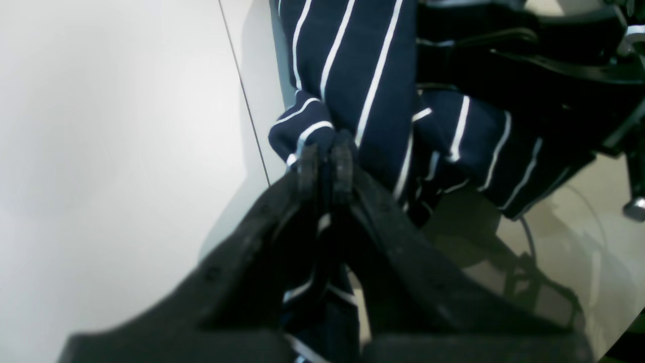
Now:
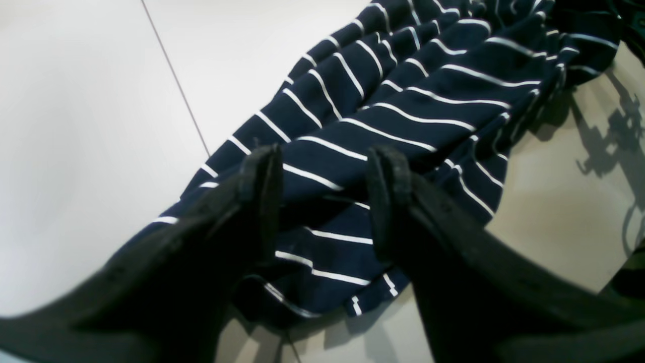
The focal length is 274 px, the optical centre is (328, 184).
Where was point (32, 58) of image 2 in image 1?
[97, 30]
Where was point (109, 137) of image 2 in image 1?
[163, 123]
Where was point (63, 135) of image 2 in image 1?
[118, 113]
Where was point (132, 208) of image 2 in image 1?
[177, 199]
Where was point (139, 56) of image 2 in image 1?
[204, 46]
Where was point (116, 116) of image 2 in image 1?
[174, 102]
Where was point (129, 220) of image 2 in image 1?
[173, 211]
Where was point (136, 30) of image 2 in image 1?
[204, 20]
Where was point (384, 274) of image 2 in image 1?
hidden
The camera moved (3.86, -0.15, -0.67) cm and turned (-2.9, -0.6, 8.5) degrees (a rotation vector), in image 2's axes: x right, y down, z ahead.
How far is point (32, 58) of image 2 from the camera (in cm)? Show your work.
In image 1: (97, 30)
Lens distortion: too large to triangulate
Depth by eye: about 19.5 cm
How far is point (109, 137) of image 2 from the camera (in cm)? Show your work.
In image 1: (163, 123)
Lens distortion: small
With the camera's turn undone = (163, 123) rotated by (2.9, 0.6, -8.5) degrees = (157, 134)
Disparity in x = 157 - 109 = 48 px
Pixels from centre = 157 - 328 = -171 px
Depth = (focal length * move right - pixels from centre * move ahead) / disparity = (274 * 3.86 - (-171) * (-0.67)) / 48 = (1057.64 - 114.57) / 48 = 943.07 / 48 = 19.6 cm
